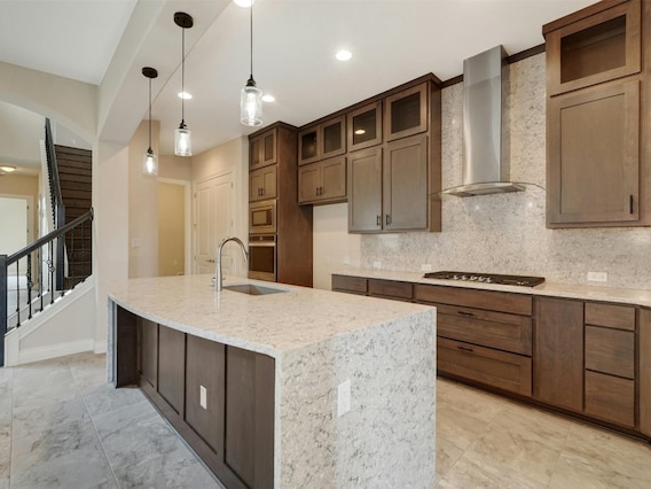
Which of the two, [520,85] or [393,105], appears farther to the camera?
[393,105]

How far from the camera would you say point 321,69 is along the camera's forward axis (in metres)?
3.16

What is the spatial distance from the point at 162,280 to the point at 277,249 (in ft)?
6.26

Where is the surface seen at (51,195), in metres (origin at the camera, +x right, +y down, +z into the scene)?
(-4.43, -0.79, 5.27)

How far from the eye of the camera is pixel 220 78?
3313mm

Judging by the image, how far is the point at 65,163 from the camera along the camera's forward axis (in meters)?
5.57

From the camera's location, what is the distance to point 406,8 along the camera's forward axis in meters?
2.33

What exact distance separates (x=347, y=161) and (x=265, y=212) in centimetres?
144

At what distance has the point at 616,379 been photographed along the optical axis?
2.15 m

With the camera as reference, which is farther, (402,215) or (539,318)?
(402,215)

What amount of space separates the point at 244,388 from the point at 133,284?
1.63 metres

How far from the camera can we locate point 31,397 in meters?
2.57

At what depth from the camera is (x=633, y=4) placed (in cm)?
224

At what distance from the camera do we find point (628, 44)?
89.4 inches

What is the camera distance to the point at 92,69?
3.28m

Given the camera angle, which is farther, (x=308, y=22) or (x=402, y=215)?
(x=402, y=215)

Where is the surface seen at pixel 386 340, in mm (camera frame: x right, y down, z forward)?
(256, 402, 1401)

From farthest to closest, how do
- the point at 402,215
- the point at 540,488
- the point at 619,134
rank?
1. the point at 402,215
2. the point at 619,134
3. the point at 540,488

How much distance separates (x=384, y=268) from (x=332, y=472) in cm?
296

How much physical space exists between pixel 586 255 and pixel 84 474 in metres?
3.65

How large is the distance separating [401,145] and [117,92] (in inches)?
106

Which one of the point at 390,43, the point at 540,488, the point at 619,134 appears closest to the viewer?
the point at 540,488

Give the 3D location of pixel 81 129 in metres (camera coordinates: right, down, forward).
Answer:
(-2.65, -1.25, 3.57)
